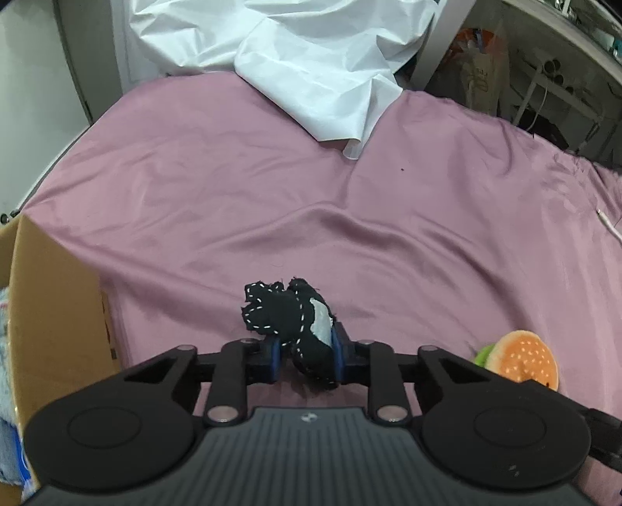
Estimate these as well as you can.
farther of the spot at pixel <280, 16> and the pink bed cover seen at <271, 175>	the spot at pixel <280, 16>
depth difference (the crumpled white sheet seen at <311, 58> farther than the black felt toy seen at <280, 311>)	249 mm
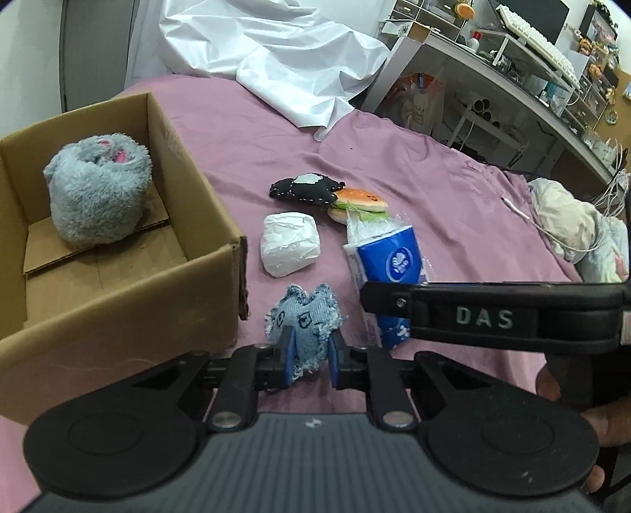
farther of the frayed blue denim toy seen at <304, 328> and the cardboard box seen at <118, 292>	the frayed blue denim toy
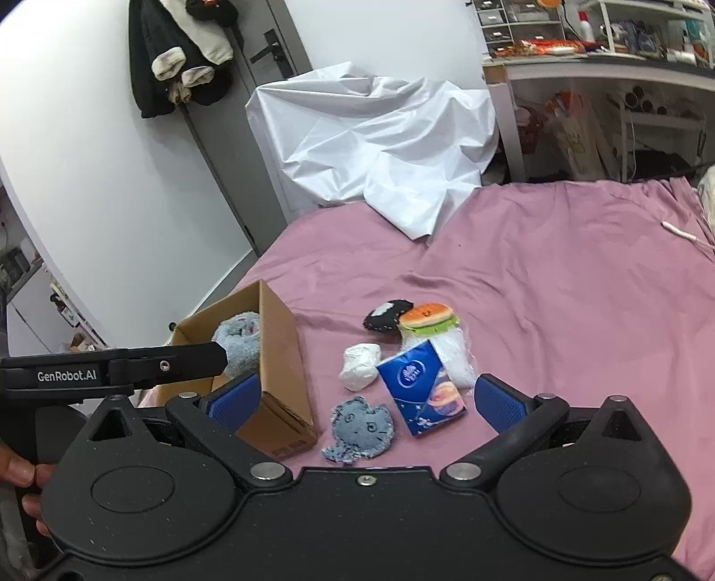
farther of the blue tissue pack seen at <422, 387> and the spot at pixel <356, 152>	the spot at pixel <356, 152>
